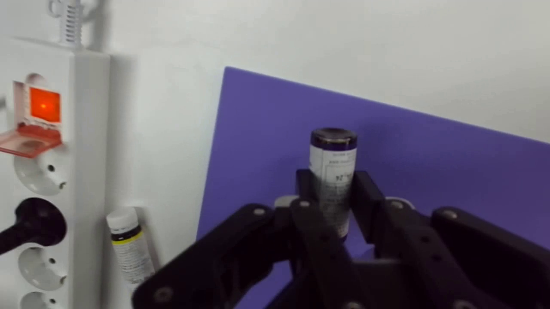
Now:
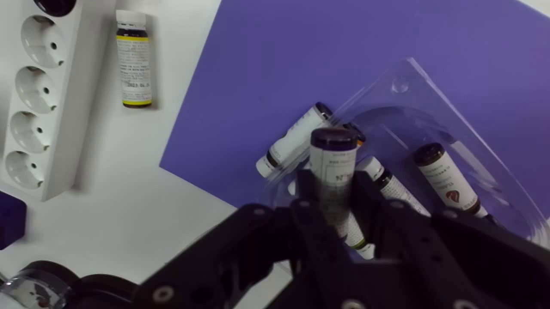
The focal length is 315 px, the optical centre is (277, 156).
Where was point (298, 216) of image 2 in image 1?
on the gripper
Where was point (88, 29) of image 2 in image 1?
[83, 242]
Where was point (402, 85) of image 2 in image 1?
hidden
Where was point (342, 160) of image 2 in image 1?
moved
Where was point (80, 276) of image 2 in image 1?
out of view
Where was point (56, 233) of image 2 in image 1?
out of view
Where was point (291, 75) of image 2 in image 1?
hidden
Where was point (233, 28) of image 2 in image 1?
[223, 205]
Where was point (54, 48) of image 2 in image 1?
[53, 262]
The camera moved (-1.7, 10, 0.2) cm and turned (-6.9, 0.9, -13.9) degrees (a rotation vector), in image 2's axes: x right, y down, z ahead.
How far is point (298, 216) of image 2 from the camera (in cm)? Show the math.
In image 1: it moves with the camera, so can't triangulate
Depth by eye ≈ 11.8 cm
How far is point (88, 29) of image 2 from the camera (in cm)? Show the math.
In image 1: (83, 242)
Lens distortion: small
With the camera's turn undone = (83, 242) rotated by (6.9, -0.9, 13.9) degrees = (69, 154)
Parallax in y = 154 - 29 = 125 px
Pixels from centre = 154 - 156 = -2 px
Depth = (focal length · move down - pixels from centre · move ahead) / parallax = (315 · 10 - (-2) · 0.2) / 125 = (3150 - (-0.4)) / 125 = 3150.4 / 125 = 25.2 cm
